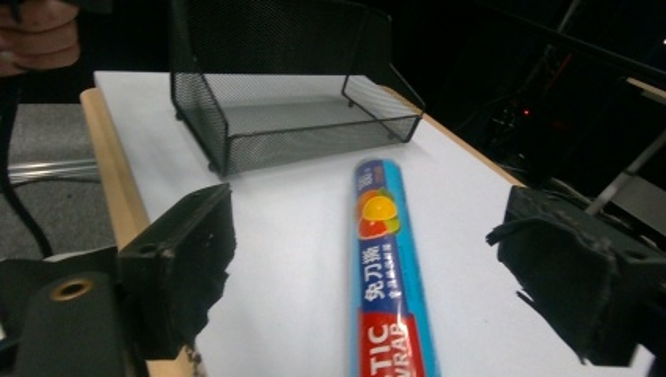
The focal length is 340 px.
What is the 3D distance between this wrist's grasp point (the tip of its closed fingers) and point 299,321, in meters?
0.183

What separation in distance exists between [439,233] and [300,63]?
318 millimetres

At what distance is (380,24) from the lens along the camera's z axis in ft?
1.687

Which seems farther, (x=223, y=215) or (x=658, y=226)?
(x=658, y=226)

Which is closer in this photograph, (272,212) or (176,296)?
(176,296)

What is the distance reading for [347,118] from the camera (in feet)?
1.865

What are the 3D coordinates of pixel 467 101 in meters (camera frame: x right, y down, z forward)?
(0.654, -0.421, 1.652)

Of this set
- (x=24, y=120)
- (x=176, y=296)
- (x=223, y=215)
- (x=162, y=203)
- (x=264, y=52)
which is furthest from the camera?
(x=24, y=120)

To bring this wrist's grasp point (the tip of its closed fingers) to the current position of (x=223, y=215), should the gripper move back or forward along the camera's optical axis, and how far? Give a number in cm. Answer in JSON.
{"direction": "back", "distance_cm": 2.7}

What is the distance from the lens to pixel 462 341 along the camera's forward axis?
0.949 feet

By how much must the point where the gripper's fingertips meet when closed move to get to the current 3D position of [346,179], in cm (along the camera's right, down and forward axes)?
(0.9, -1.7, 31.6)

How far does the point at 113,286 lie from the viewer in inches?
2.36

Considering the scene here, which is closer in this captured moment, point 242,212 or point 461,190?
point 242,212

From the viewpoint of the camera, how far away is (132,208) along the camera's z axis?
12.38 inches

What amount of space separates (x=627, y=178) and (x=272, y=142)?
1.717 m

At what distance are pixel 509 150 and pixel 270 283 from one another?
2170 mm

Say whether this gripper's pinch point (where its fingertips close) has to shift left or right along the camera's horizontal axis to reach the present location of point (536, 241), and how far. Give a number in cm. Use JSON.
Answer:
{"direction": "right", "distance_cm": 3.8}

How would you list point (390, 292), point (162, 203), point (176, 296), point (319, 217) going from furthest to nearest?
point (319, 217)
point (162, 203)
point (390, 292)
point (176, 296)

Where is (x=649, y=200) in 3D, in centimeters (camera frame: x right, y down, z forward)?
(131.6, 5.1, 140.8)

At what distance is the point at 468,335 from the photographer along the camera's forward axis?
29.6 centimetres

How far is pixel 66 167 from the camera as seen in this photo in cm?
112.5

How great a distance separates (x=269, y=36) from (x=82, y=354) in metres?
0.482

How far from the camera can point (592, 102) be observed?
169.4cm

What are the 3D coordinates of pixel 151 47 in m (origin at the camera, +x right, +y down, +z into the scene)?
(-0.640, -0.496, 1.201)

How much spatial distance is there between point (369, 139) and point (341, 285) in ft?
0.763

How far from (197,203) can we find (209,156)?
1.017 ft

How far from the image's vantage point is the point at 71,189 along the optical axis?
1.089 m
